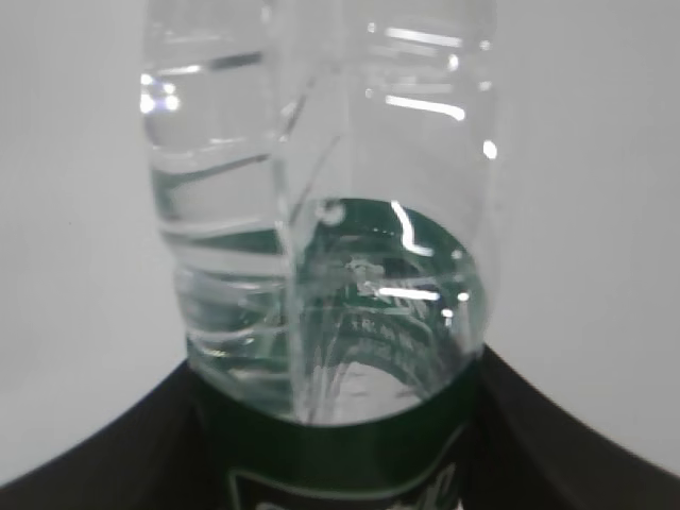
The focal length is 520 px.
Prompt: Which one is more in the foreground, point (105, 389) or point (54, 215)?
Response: Should be point (54, 215).

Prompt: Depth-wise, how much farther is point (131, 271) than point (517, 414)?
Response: Looks like 31.3 centimetres.

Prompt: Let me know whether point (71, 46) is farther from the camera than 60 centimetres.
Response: No.

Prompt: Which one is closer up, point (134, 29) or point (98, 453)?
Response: Point (98, 453) is closer.

